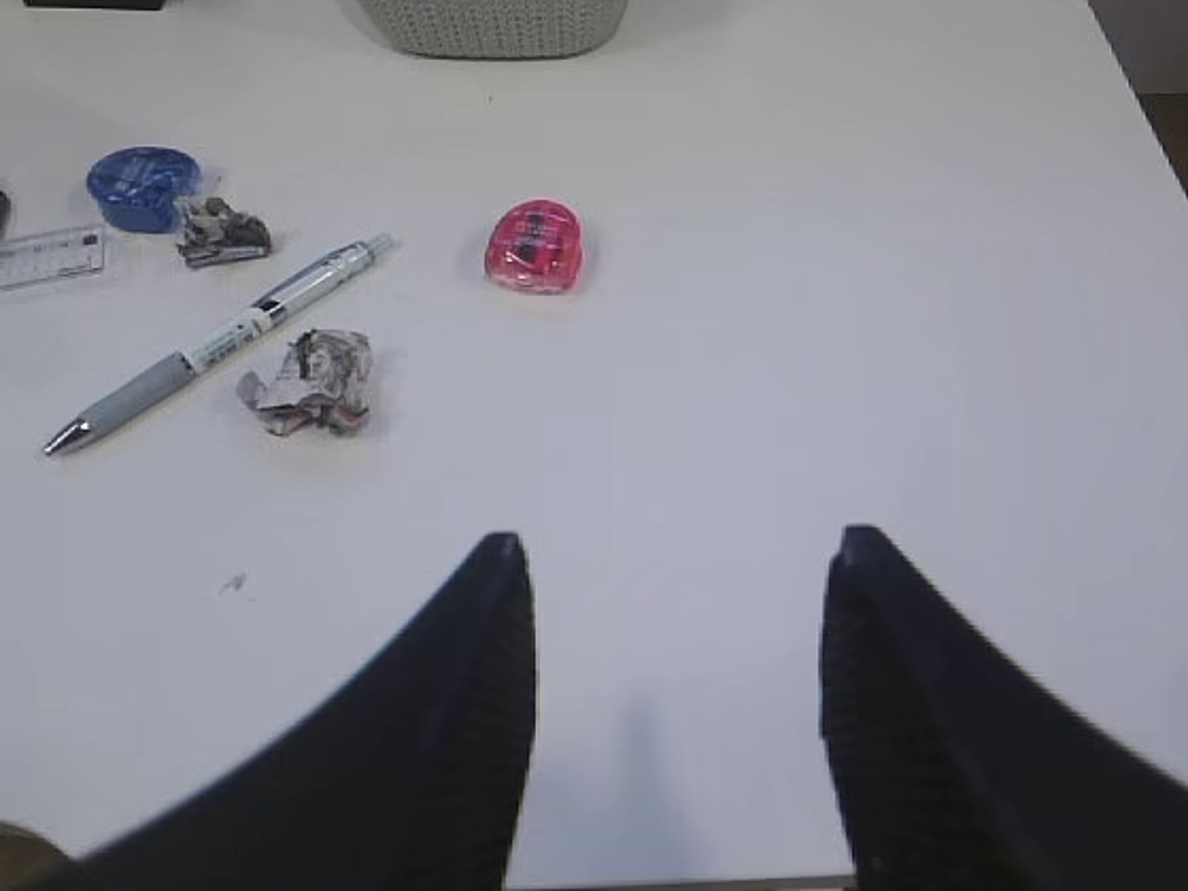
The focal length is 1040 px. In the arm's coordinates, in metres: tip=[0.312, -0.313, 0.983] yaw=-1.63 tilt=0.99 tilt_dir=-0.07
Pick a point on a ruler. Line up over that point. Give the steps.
Ruler: pixel (73, 251)
Spot straight below the gripper: (647, 832)
Error right in the picture ≈ -0.235 m
Error up in the picture ≈ 0.223 m
Picture right, in the arm's axes = (cos(yaw), sin(yaw)) = (cos(-1.63), sin(-1.63)) = (-0.059, -0.998)
Picture up, in the arm's axes = (-sin(yaw), cos(yaw)) = (0.998, -0.059)
Move = error right * picture right + error up * picture up = -0.235 * (-0.059, -0.998) + 0.223 * (0.998, -0.059) = (0.236, 0.221) m
New position = tip + move = (0.312, -0.313) + (0.236, 0.221) = (0.548, -0.092) m
Distance to move = sqrt(0.236^2 + 0.221^2) = 0.323 m
Lined up already (within 0.02 m)? 0.323 >= 0.02, so no
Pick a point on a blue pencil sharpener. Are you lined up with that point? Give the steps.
Blue pencil sharpener: pixel (139, 183)
Spot straight below the gripper: (647, 832)
Error right in the picture ≈ -0.213 m
Error up in the picture ≈ 0.255 m
Picture right, in the arm's axes = (cos(yaw), sin(yaw)) = (cos(-1.63), sin(-1.63)) = (-0.059, -0.998)
Picture up, in the arm's axes = (-sin(yaw), cos(yaw)) = (0.998, -0.059)
Move = error right * picture right + error up * picture up = -0.213 * (-0.059, -0.998) + 0.255 * (0.998, -0.059) = (0.267, 0.198) m
New position = tip + move = (0.312, -0.313) + (0.267, 0.198) = (0.579, -0.115) m
Distance to move = sqrt(0.267^2 + 0.198^2) = 0.332 m
Lined up (within 0.02 m)? 0.332 >= 0.02, so no
